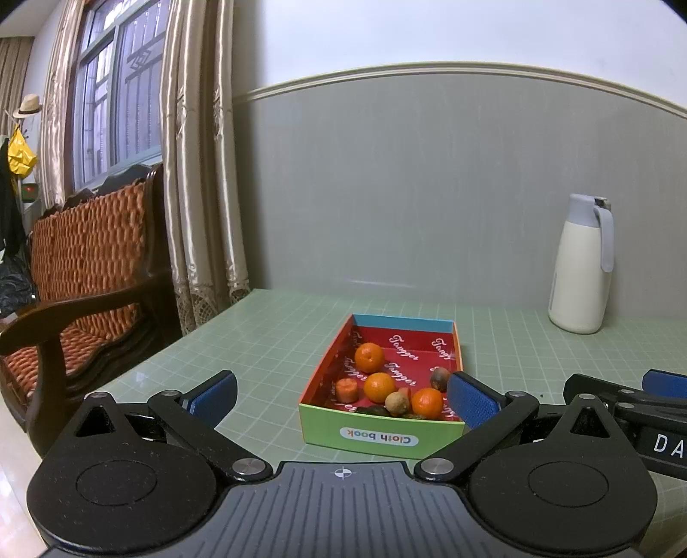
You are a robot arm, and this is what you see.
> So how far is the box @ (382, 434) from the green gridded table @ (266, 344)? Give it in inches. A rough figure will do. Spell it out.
twelve inches
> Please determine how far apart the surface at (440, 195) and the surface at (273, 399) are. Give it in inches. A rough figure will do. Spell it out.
twenty-one inches
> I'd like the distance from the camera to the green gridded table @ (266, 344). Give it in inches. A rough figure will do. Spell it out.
twenty-one inches
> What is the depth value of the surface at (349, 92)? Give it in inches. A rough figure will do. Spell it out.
twenty-six inches
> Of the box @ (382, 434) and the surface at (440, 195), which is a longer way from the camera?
the surface at (440, 195)
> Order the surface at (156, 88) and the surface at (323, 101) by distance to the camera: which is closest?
the surface at (323, 101)
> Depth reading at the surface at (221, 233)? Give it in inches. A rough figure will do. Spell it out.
thirty-two inches
